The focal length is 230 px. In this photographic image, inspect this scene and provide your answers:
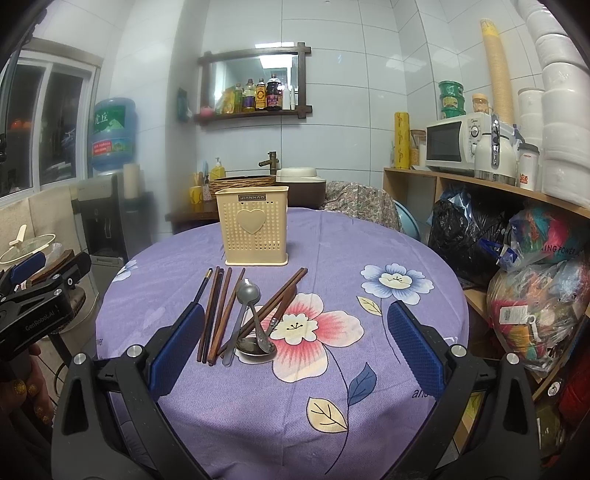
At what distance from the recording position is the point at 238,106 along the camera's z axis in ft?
4.033

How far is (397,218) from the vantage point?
41.68 inches

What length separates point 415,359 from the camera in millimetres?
73

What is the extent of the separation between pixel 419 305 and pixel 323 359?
0.609ft

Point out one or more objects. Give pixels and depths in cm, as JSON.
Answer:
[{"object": "parallel brown chopsticks", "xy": [218, 314], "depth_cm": 30.3}, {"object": "dark chopstick", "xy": [204, 284], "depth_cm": 38.1}, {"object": "brown-handled utensil", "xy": [282, 310], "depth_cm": 31.7}, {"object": "long metal spoon", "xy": [240, 314], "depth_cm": 30.9}, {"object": "shorter metal spoon", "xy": [261, 342], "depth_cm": 24.7}]

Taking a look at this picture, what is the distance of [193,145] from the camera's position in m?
1.329

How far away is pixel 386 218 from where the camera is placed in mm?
1046

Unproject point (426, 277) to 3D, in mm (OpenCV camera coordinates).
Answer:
(256, 77, 388)

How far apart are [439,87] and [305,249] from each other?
116.5cm

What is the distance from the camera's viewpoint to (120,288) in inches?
13.56

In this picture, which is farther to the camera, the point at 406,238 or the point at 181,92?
the point at 181,92

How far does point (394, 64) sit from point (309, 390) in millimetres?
1861

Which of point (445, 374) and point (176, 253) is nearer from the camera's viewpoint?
point (445, 374)

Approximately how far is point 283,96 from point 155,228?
1099mm

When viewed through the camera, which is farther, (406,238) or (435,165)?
(435,165)

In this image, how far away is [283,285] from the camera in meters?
0.391

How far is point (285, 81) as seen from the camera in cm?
124.6

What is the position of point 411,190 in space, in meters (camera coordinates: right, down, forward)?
(0.796, -0.328, 1.397)
